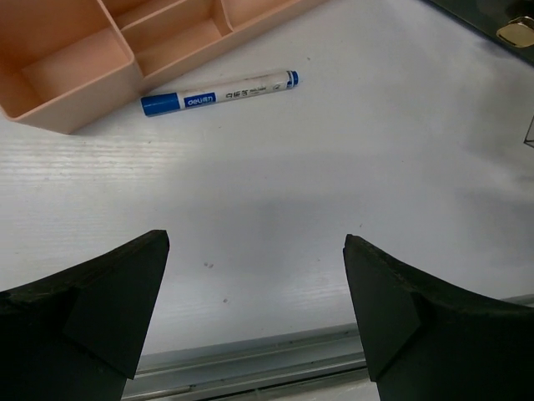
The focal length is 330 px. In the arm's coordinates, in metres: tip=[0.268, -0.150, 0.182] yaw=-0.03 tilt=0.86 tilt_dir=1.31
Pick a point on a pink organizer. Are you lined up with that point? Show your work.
Pink organizer: at (79, 104)
Where the gripper would land, going straight down: (214, 211)
Error right in the picture: about -0.098 m
Error up in the picture: about 0.078 m
Picture right, in the arm's axes = (cos(yaw), sin(yaw)) = (cos(-0.03), sin(-0.03)) = (1.000, -0.030)
Picture up, in the arm's axes = (-sin(yaw), cos(yaw)) = (0.030, 1.000)
Move = error right * picture right + error up * picture up = -0.098 * (1.000, -0.030) + 0.078 * (0.030, 1.000) = (-0.096, 0.081) m
Target = tip + move = (0.268, -0.150) + (-0.096, 0.081) = (0.172, -0.069) m
Length of the move = sqrt((-0.096)^2 + 0.081^2) = 0.126 m
Lined up (within 0.02 m)? 0.126 >= 0.02, so no
